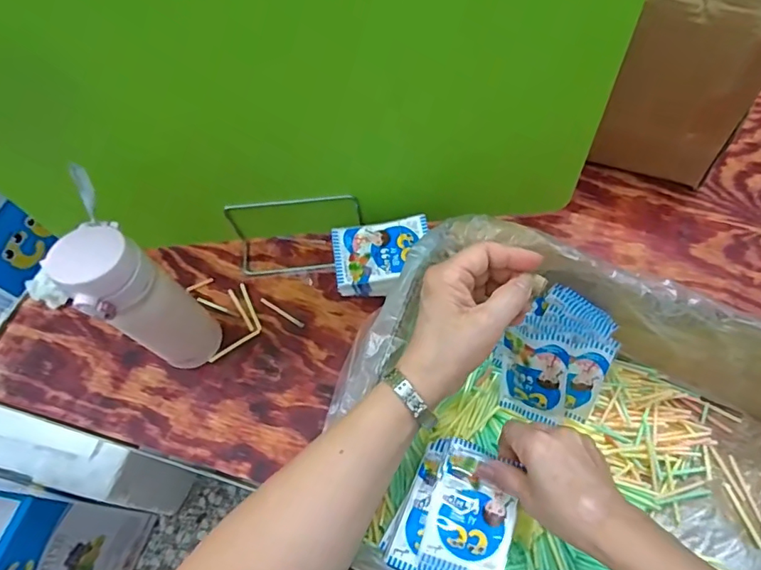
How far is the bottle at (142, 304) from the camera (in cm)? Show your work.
Edges: (62, 236), (201, 365)
Actual size ≈ 18.5 cm
Size in pixels = √((201 − 62)² + (365 − 236)²) = 190 px
Focal length ≈ 510 px
Depth = focal length × actual size ÷ size in pixels = 510 × 18.5 ÷ 190 = 49.7 cm
